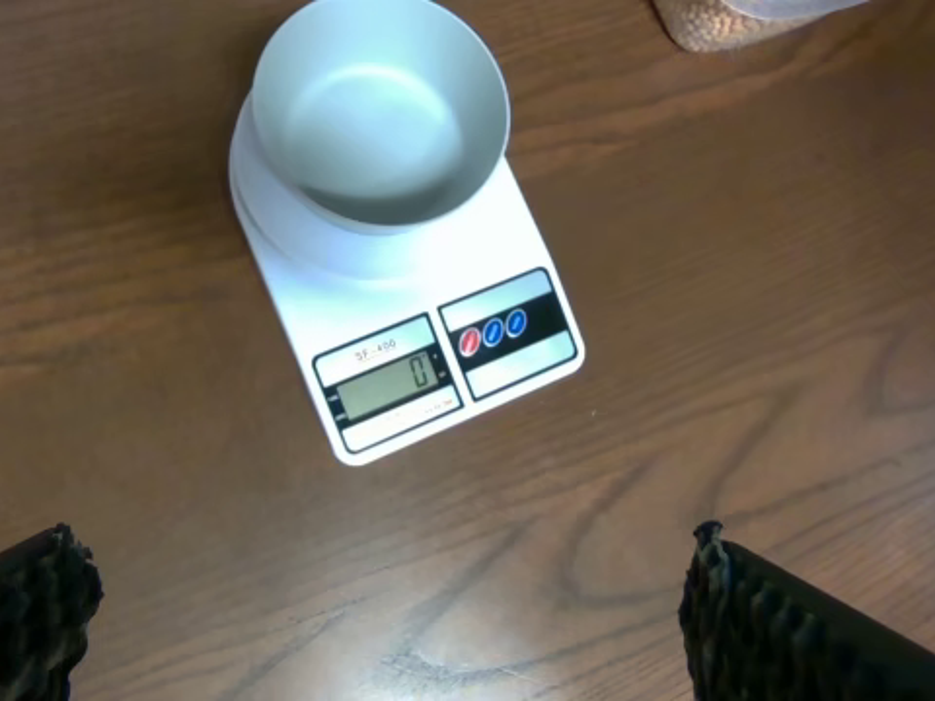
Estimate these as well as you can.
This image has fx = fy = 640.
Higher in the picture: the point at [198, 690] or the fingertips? the fingertips
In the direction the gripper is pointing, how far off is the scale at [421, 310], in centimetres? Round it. 25 cm
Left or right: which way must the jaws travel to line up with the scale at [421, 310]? right
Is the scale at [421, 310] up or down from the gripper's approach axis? down
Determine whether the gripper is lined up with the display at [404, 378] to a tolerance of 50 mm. nope
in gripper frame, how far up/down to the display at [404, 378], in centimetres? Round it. 9 cm down
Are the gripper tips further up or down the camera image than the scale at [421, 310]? down
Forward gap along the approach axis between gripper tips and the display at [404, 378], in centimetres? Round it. 23 cm
